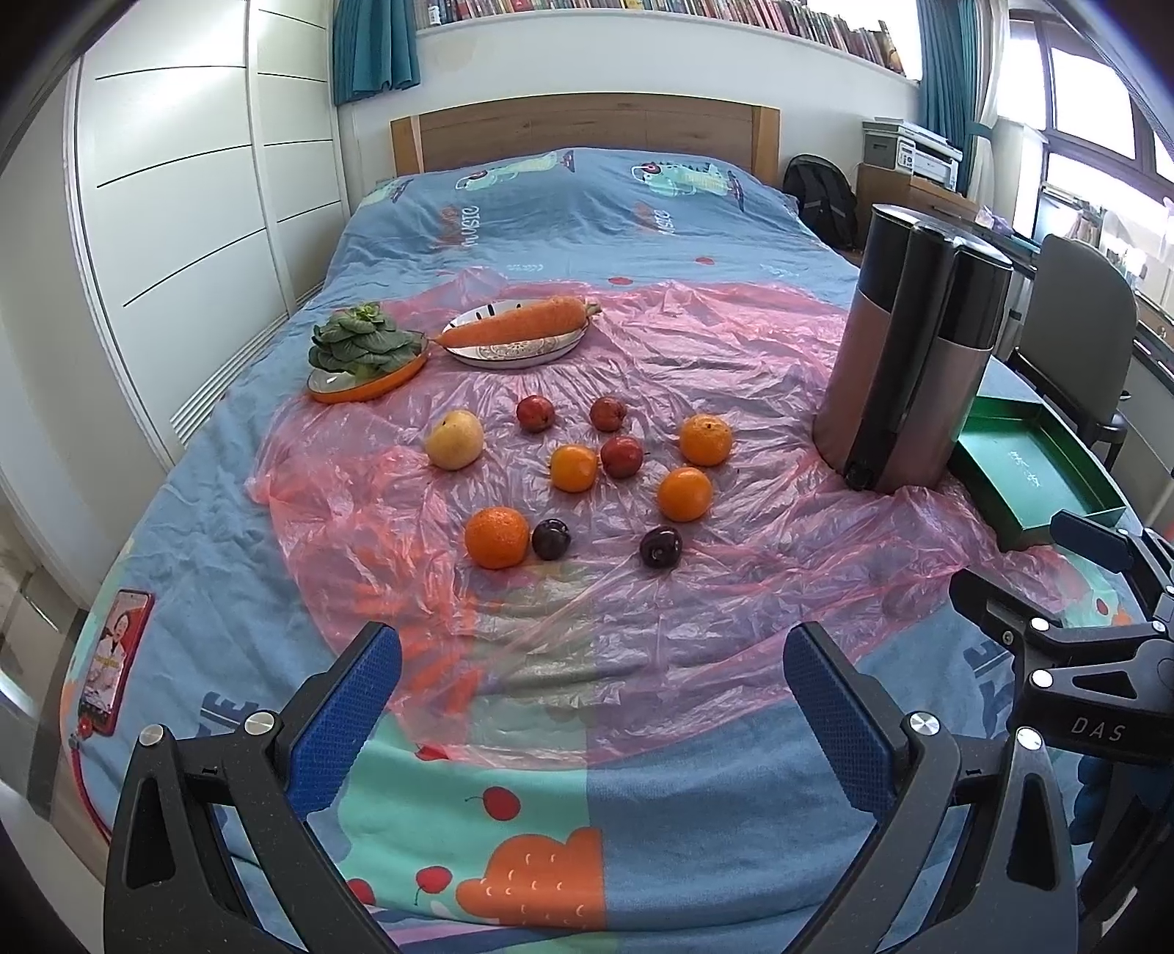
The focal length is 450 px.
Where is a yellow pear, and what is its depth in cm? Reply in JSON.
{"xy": [454, 442], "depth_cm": 36.0}
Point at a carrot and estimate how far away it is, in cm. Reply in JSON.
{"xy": [556, 316], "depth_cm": 52.5}
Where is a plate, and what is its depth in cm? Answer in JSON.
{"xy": [515, 356], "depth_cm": 51.4}
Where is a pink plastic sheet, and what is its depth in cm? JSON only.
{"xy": [588, 657], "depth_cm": 24.9}
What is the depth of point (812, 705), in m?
0.089
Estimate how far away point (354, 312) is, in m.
0.482
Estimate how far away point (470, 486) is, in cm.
35.5
